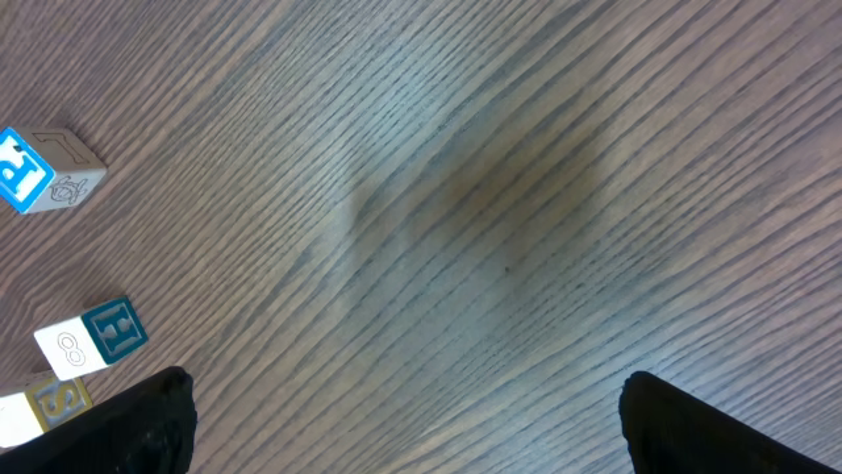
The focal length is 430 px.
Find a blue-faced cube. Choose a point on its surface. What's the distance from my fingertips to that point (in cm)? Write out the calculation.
Where the fingertips would meet: pixel (416, 392), depth: about 9.5 cm
Blue-faced cube: pixel (50, 169), depth: about 20.3 cm
Forward = object depth - fingertip depth = 20.3 - 9.5 = 10.8 cm
Right of the fingertips: about -17.6 cm
Down from the fingertips: about -6.7 cm
Total distance = sqrt(forward^2 + right^2 + down^2) = sqrt(10.8^2 + (-17.6)^2 + (-6.7)^2) = 21.7 cm
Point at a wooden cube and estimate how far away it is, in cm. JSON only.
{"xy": [42, 400], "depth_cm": 23.9}
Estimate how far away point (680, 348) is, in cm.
21.2
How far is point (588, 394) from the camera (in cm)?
22.3
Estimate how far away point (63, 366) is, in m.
0.224
